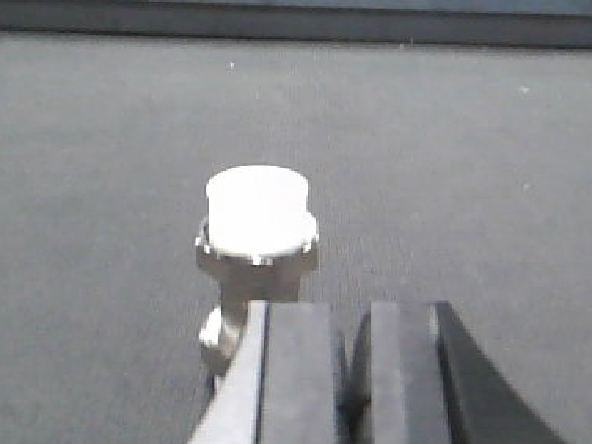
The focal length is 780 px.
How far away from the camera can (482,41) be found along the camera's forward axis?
90.7 centimetres

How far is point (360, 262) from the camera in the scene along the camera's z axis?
441 millimetres

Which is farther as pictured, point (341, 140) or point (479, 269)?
point (341, 140)

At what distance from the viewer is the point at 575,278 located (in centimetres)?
42.9

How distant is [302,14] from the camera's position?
904mm

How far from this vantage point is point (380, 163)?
574mm

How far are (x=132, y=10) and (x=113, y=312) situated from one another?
0.595m

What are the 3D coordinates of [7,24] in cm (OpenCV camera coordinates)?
(-33.4, -23.1, 91.6)

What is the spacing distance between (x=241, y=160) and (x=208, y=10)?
38.6 cm

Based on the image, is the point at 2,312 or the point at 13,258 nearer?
the point at 2,312

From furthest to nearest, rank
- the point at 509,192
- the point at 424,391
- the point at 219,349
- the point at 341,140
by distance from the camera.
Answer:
1. the point at 341,140
2. the point at 509,192
3. the point at 219,349
4. the point at 424,391

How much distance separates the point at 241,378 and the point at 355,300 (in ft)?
1.024

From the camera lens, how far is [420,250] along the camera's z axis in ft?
1.489

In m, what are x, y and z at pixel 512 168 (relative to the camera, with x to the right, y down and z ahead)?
(0.161, -0.039, 0.567)

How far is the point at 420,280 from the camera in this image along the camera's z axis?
0.425 m

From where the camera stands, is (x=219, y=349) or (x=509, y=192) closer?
(x=219, y=349)

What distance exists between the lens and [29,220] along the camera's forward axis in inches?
19.14

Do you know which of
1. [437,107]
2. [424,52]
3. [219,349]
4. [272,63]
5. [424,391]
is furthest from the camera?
[424,52]

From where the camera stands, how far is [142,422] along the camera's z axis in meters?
0.325

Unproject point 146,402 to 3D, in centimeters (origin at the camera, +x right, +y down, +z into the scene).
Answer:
(-6.1, 7.4, 33.7)

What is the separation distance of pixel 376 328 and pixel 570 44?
0.885 m

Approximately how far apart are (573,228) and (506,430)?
1.395 feet

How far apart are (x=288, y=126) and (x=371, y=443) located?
56.7cm
